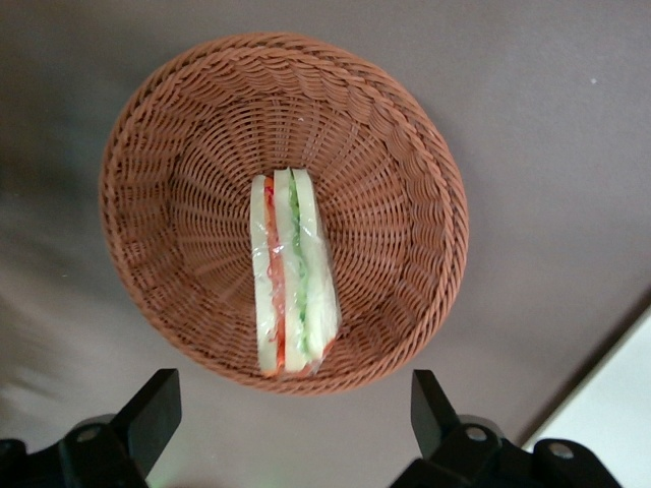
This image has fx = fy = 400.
Estimate the camera-relative 3D coordinates of the sandwich. Units: inches. Axes: x right, y down, z forward. -> -1.1, 0.7, 10.7
